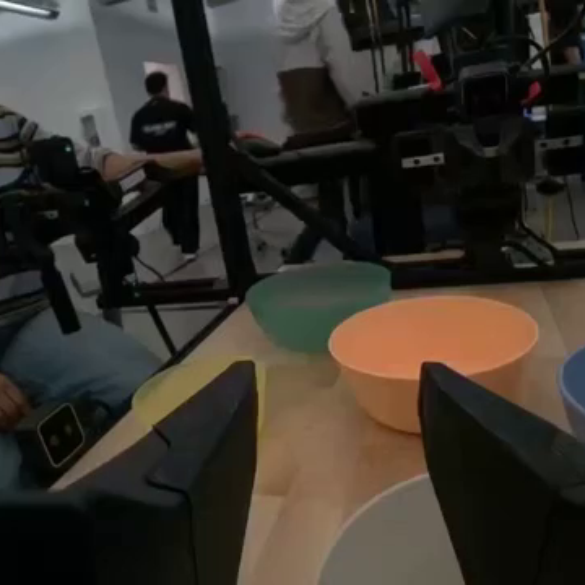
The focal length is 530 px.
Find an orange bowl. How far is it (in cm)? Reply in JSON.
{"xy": [463, 332], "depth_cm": 50.1}
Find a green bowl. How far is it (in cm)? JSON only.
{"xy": [304, 299], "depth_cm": 58.7}
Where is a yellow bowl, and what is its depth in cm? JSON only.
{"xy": [168, 390], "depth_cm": 50.0}
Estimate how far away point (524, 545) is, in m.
0.065
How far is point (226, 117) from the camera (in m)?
0.759
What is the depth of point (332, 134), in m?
1.183
